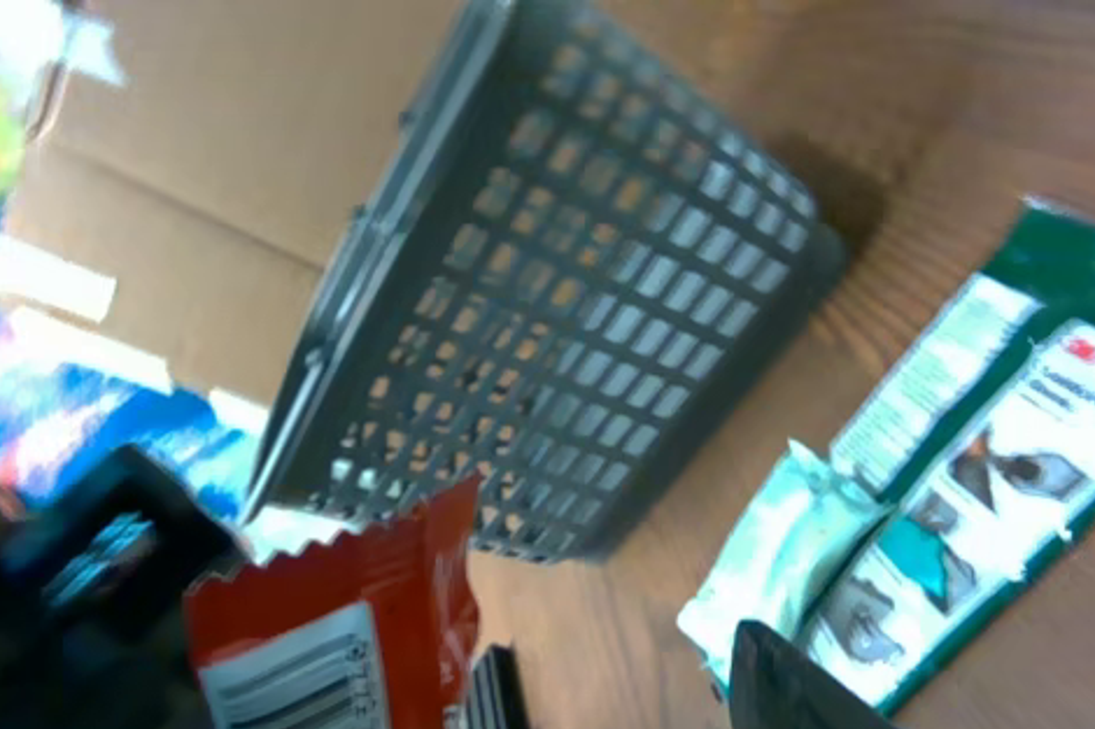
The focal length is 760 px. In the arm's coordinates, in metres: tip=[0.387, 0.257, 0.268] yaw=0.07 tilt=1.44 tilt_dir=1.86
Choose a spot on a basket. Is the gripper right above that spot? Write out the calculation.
Basket: at (590, 259)
Going straight down, the gripper lands: right of the picture
Offset right in the picture ~ -0.083 m
Offset up in the picture ~ 0.357 m
Picture right, in the arm's axes = (cos(yaw), sin(yaw)) = (cos(0.07), sin(0.07)) = (0.998, 0.070)
Picture up, in the arm's axes = (-sin(yaw), cos(yaw)) = (-0.070, 0.998)
Move = offset right * picture right + offset up * picture up = -0.083 * (0.998, 0.070) + 0.357 * (-0.070, 0.998) = (-0.108, 0.350) m
Goal = tip + move = (0.387, 0.257) + (-0.108, 0.350) = (0.279, 0.607) m
Length of the move = sqrt((-0.108)**2 + 0.350**2) = 0.366 m
Lined up (within 0.02 m)? 0.366 >= 0.02, so no
